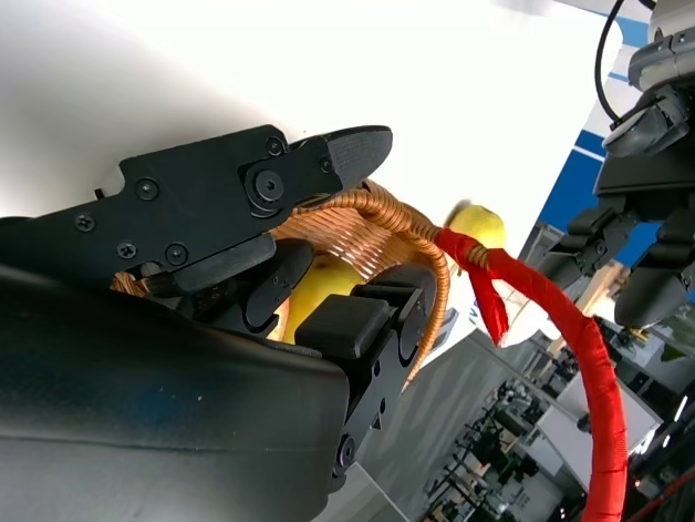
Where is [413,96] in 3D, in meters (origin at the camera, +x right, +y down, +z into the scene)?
(0.050, -0.123, 0.329)

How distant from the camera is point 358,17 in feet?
0.827

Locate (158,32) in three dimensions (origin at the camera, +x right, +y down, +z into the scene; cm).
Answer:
(-7.9, -9.5, 18.2)

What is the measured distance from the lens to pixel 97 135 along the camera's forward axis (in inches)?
7.36

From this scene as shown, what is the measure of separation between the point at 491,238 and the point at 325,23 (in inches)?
10.55

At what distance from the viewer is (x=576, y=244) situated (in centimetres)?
29.9

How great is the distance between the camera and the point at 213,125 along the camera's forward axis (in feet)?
0.736

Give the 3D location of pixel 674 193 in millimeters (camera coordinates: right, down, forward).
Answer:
(203, -42, 266)

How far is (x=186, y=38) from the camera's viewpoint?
7.53 inches

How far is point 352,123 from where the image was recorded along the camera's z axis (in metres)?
0.297

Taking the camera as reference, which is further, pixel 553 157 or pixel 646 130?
pixel 553 157

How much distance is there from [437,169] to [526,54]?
14.1 cm

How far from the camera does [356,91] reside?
285 mm

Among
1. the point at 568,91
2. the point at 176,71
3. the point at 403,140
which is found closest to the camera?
the point at 176,71

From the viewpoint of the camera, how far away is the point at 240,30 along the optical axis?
208mm

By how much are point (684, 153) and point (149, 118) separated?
0.967 ft

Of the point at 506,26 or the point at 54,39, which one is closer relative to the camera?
the point at 54,39

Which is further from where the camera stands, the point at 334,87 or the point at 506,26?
the point at 506,26

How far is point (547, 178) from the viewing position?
0.690 meters

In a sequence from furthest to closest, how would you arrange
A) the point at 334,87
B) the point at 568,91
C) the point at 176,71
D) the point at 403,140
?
1. the point at 568,91
2. the point at 403,140
3. the point at 334,87
4. the point at 176,71

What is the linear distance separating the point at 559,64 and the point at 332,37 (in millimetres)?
352

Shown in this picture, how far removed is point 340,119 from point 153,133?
0.125 m

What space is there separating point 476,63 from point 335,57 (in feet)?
0.544
